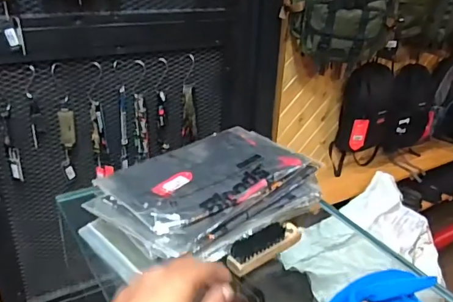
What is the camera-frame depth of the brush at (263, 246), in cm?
63.7
